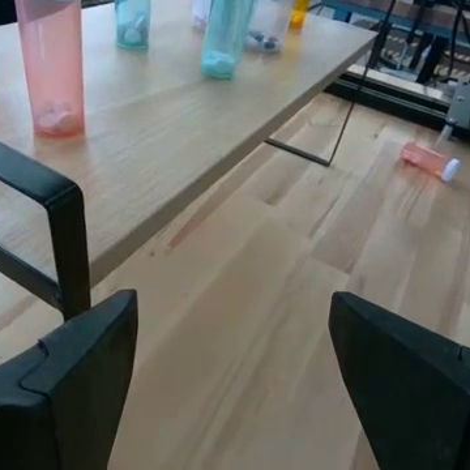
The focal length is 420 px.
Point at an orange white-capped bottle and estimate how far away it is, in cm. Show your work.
Pixel: (426, 158)
Edge pixels: (402, 146), (455, 172)
Apparent span = √((455 − 402)² + (172 − 146)²) = 59 px
Real span ≈ 6.8 cm
Depth = focal length × real span ÷ apparent span = 420 × 6.8 ÷ 59 = 48.4 cm
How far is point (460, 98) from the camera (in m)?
0.64
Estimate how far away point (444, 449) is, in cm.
6.5
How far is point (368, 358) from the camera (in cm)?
8.7
